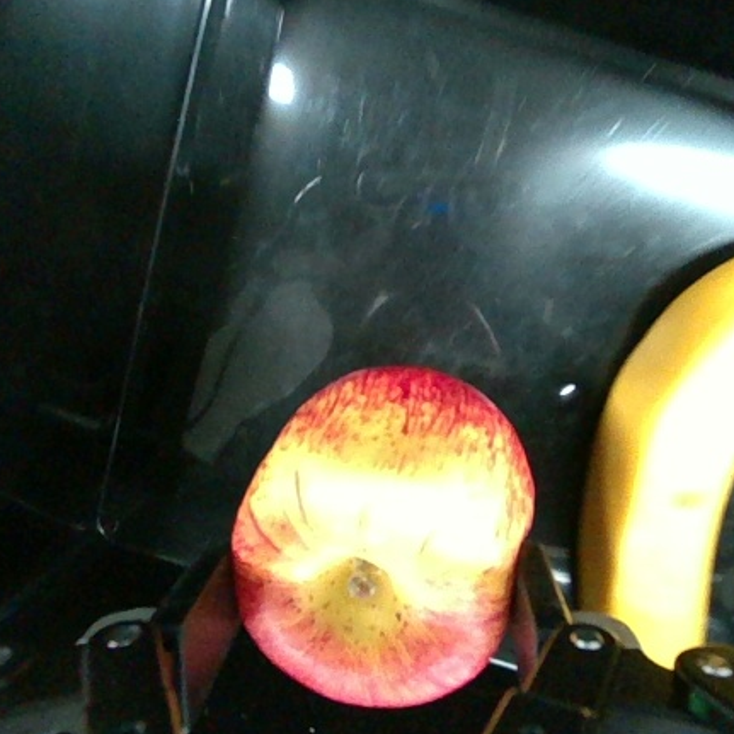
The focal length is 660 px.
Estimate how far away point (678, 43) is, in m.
0.185
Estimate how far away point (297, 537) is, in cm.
13.6
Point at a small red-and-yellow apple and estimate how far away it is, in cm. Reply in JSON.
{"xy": [375, 527], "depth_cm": 13.1}
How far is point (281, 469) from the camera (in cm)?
13.9
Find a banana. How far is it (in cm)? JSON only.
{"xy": [699, 441], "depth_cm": 18.8}
